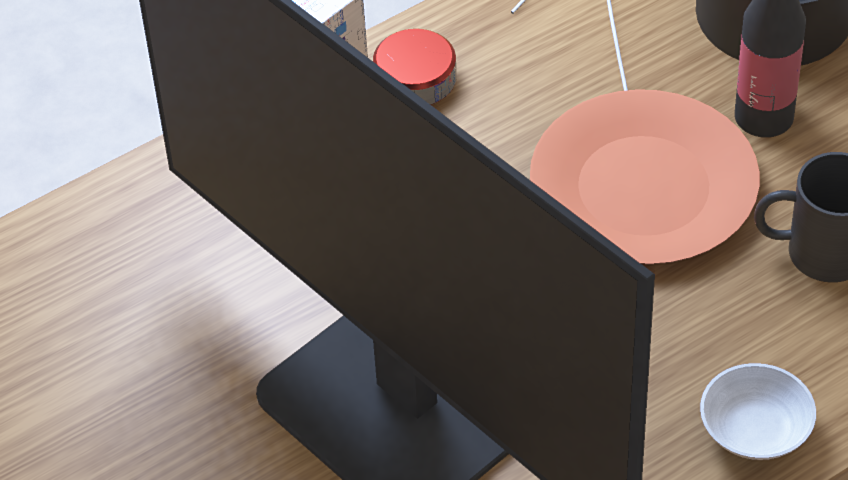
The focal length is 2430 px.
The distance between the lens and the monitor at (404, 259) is 2.02 m.
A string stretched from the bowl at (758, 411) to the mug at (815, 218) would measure 0.19 m.
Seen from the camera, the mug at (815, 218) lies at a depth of 2.26 m.
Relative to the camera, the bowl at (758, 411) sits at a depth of 2.22 m.
